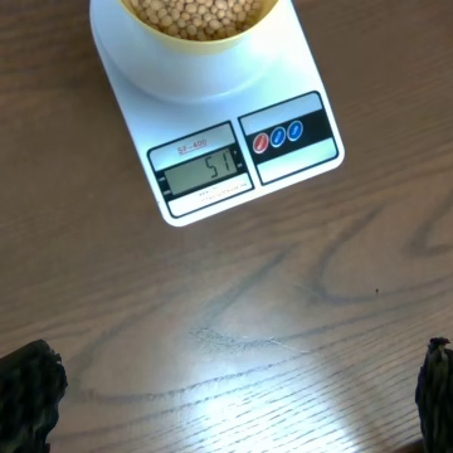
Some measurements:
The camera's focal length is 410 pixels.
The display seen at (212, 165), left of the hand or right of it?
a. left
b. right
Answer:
a
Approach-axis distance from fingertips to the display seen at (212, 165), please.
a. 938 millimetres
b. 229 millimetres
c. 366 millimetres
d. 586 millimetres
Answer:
b
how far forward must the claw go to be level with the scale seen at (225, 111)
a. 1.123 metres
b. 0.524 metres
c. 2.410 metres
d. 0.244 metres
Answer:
d
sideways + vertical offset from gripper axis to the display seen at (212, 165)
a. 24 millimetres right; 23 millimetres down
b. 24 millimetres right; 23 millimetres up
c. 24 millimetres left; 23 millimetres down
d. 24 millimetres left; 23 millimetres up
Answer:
c
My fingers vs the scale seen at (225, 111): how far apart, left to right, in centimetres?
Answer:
1.4 centimetres left.
